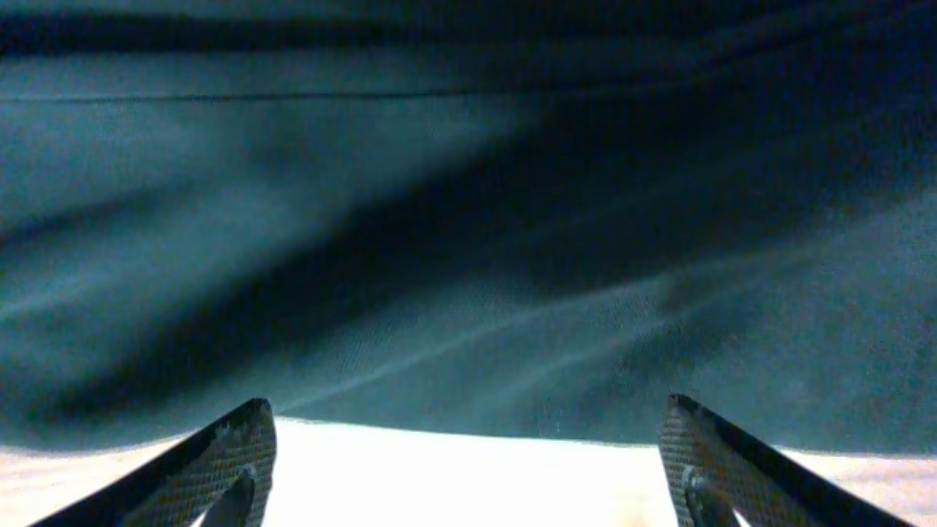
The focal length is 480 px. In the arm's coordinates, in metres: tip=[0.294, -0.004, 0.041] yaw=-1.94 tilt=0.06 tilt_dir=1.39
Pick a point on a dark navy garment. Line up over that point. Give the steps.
Dark navy garment: pixel (489, 218)
Spot straight below the gripper: (475, 300)
Offset right in the image ≈ 0.004 m
Offset up in the image ≈ 0.025 m
Image right, in the arm's axes = (cos(yaw), sin(yaw)) = (cos(-1.94), sin(-1.94)) = (-0.361, -0.933)
Image up, in the arm's axes = (-sin(yaw), cos(yaw)) = (0.933, -0.361)
Move = offset right × image right + offset up × image up = 0.004 × (-0.361, -0.933) + 0.025 × (0.933, -0.361) = (0.022, -0.013) m
New position = tip + move = (0.294, -0.004) + (0.022, -0.013) = (0.316, -0.017) m
Distance to move = √(0.022² + (-0.013)²) = 0.026 m
Lined up to begin with (within 0.02 m)? 0.026 ≥ 0.02, so no
